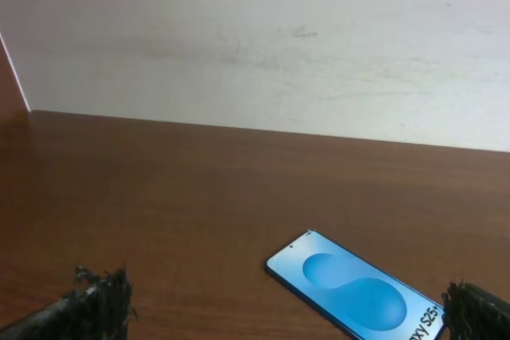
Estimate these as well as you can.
How far to the left or right of where the gripper is pointing is the phone (cm)? No need to be exact.
Answer:
7 to the right
Tell me the up/down offset of the phone relative to the end effector's line of sight in the wrist image. In cm, please. No need to be exact.
Answer:
16 down
How far does the hand have to reach forward to get level with the phone (cm)? No need to be exact. Just the number.
Answer:
15
